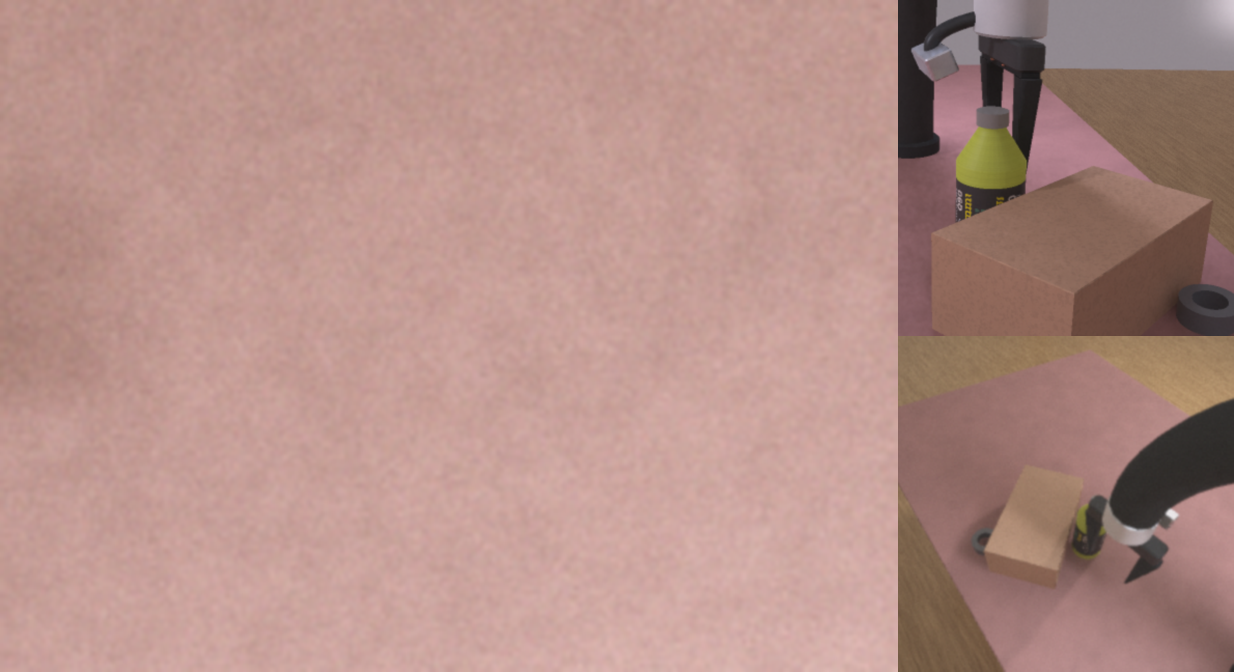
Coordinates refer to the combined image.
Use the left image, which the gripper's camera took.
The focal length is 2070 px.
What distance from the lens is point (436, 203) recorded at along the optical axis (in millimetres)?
184

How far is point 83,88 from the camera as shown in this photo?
176 mm

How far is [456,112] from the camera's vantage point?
7.14 inches

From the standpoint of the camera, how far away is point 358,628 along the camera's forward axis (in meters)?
0.198

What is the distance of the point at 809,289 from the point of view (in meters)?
0.192

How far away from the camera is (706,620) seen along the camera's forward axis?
20.3cm

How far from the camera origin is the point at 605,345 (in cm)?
19.1

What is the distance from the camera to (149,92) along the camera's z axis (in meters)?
0.177
